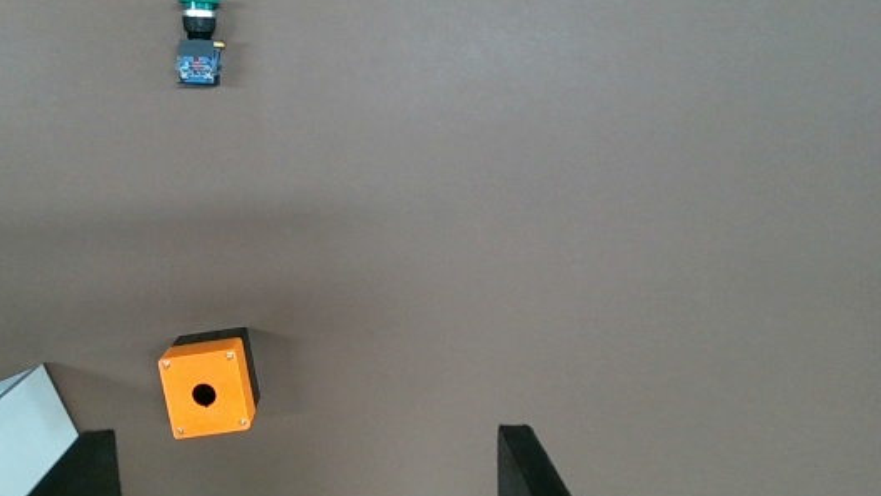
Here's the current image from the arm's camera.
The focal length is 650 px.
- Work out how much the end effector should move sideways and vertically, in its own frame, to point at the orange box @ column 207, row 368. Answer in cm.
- 11.4 cm left, 13.6 cm down.
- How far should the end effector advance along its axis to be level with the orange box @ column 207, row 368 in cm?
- Approx. 40.4 cm.
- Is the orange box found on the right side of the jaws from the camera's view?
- No.
